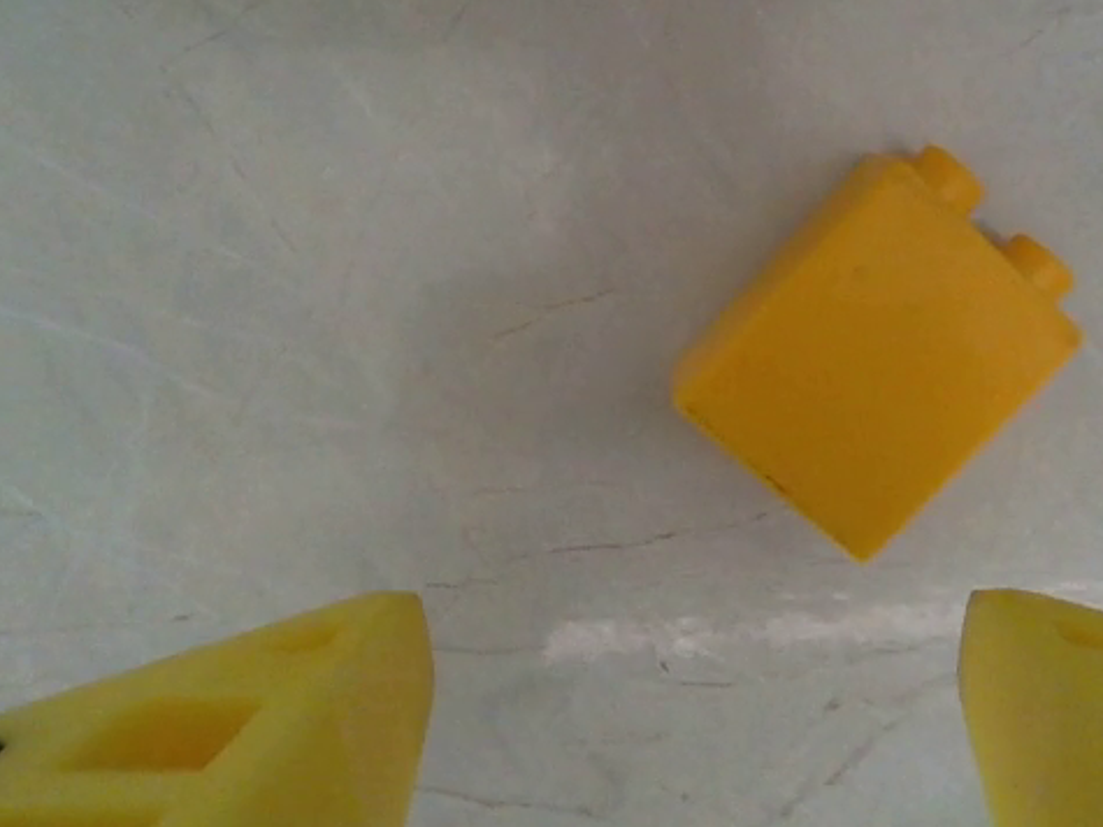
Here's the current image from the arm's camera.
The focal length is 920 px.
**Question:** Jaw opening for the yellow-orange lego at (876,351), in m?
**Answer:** About 0.038 metres.

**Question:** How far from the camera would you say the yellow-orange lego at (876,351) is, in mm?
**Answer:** It's about 104 millimetres away.

